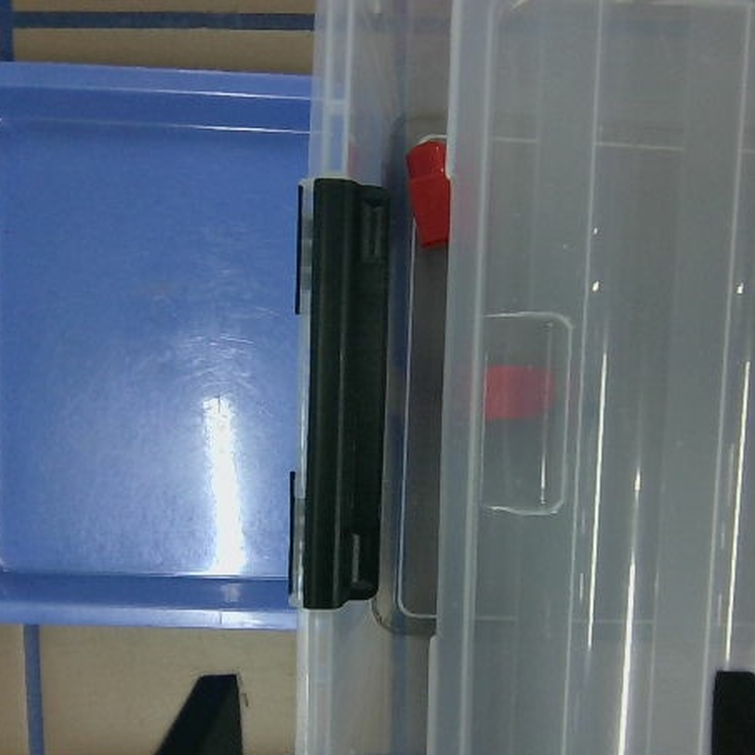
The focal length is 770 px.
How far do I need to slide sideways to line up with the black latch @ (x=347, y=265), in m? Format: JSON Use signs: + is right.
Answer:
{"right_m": -0.042}
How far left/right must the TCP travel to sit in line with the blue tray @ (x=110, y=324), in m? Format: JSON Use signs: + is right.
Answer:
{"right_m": -0.207}
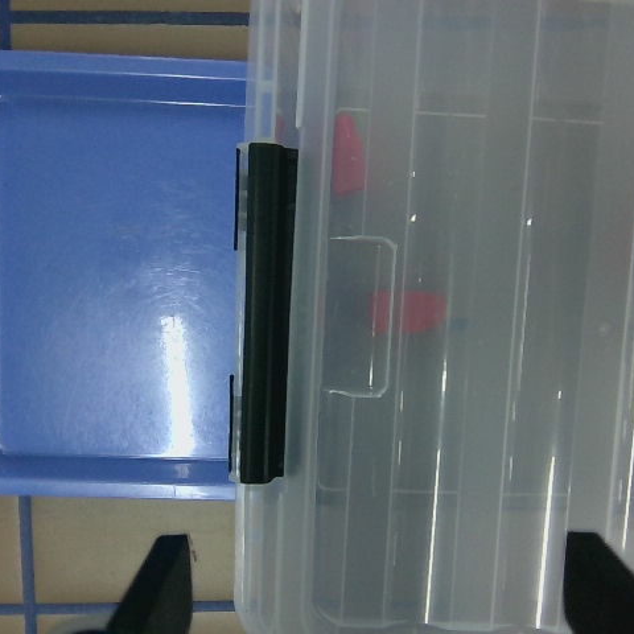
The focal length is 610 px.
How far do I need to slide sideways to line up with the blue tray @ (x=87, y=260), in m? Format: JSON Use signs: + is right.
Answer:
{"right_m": -0.207}
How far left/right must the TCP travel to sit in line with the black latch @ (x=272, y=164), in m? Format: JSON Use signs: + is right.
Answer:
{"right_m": -0.044}
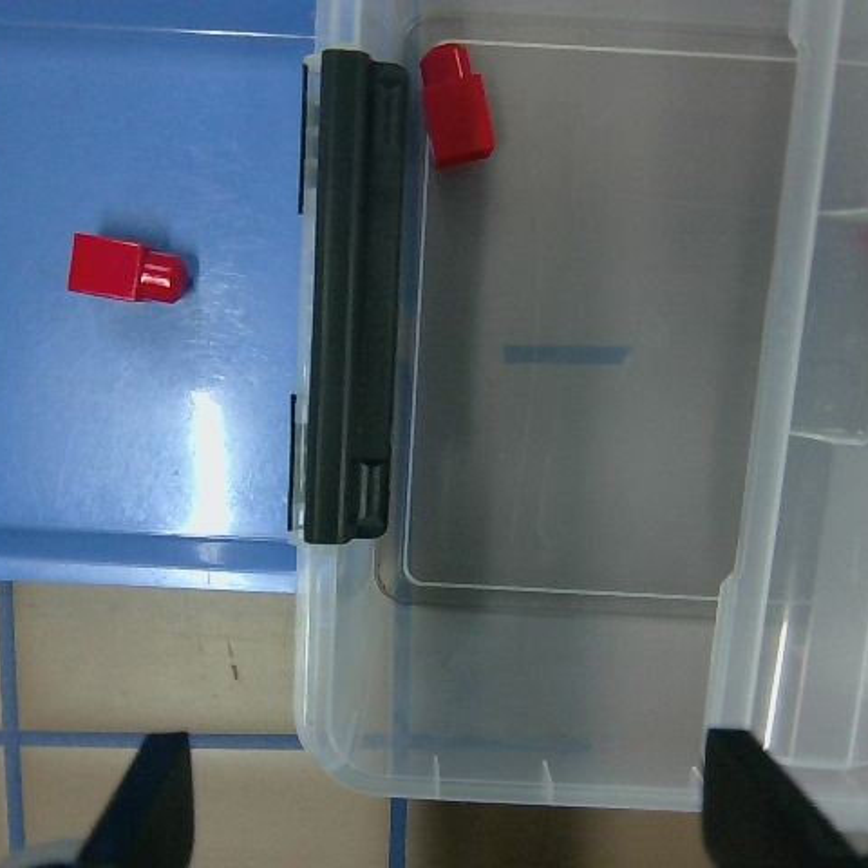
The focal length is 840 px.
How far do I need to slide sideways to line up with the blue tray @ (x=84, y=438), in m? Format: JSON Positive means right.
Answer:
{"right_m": -0.189}
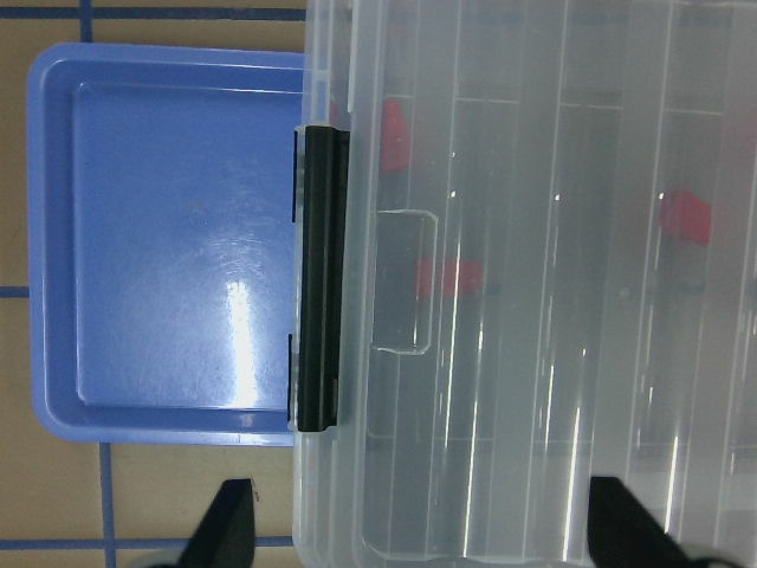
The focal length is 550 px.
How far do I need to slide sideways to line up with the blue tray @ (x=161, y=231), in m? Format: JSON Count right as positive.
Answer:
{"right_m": -0.207}
